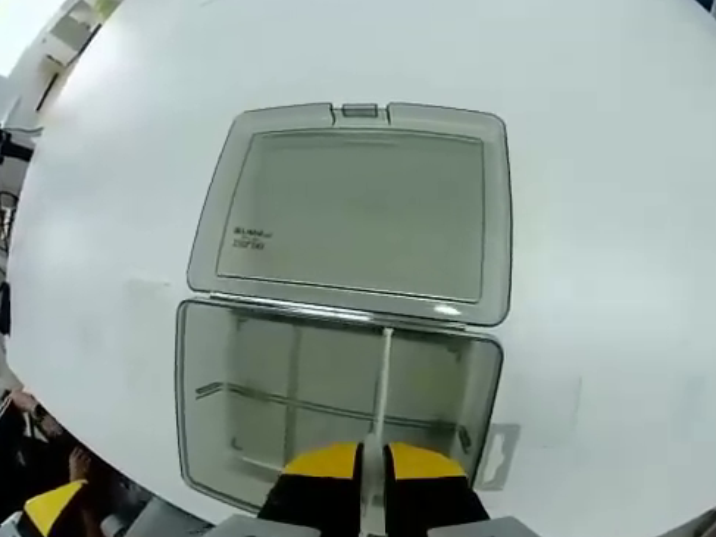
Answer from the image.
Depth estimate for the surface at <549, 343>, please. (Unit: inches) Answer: Roughly 6.1 inches from the viewpoint.
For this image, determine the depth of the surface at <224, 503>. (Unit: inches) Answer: About 6.9 inches.
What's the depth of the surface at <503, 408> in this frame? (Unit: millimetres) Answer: Roughly 155 millimetres.
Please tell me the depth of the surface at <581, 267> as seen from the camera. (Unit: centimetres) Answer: Approximately 15.7 centimetres.
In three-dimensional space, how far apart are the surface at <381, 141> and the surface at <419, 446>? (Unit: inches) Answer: Roughly 7.1 inches.
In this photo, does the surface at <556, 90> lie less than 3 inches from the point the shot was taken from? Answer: No.
